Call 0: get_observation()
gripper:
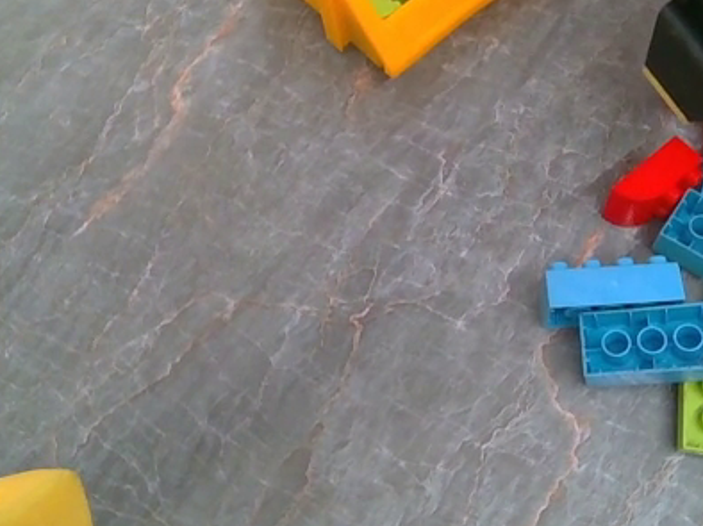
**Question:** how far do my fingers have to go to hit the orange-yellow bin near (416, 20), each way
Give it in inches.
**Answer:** 0.4 in left, 0.5 in up and 13.3 in forward

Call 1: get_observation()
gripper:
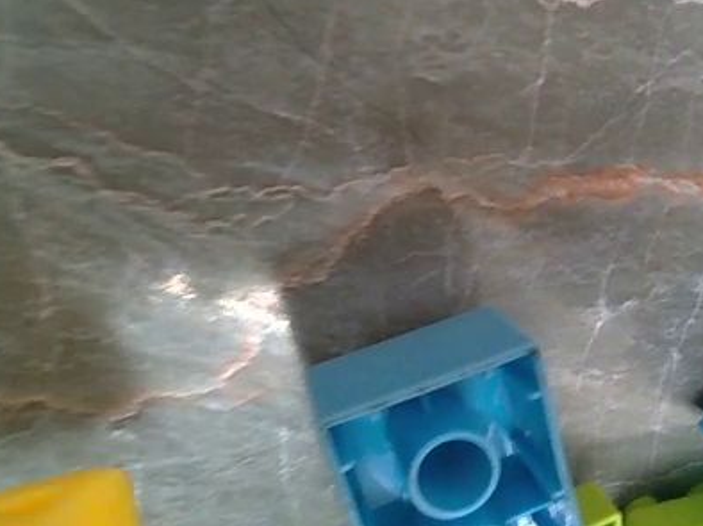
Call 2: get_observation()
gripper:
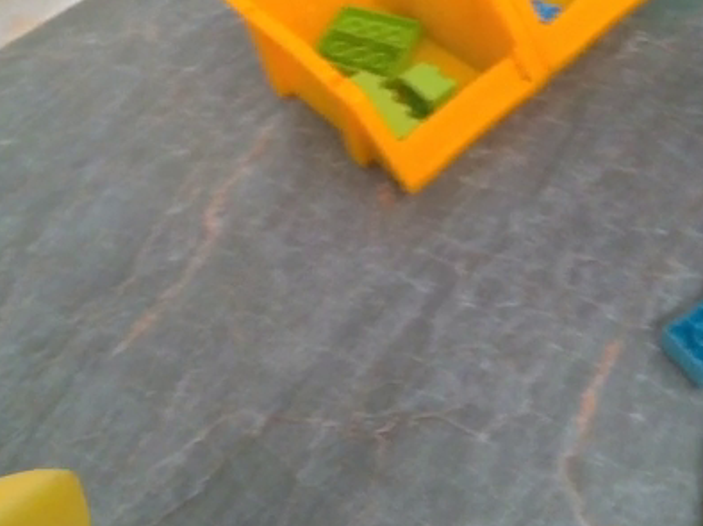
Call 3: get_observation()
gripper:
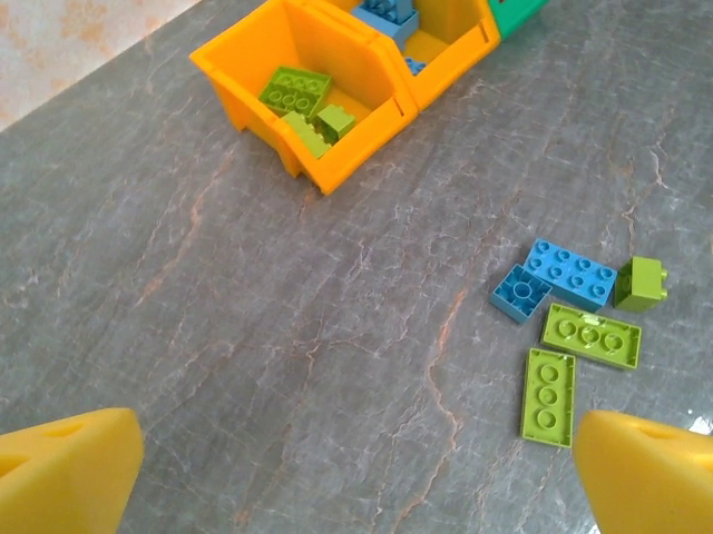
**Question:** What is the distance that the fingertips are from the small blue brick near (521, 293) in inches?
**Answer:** 11.1 in

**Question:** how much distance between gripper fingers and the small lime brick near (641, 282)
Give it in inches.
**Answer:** 11.9 in

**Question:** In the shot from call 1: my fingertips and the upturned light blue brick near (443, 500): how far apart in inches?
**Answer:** 0.2 in

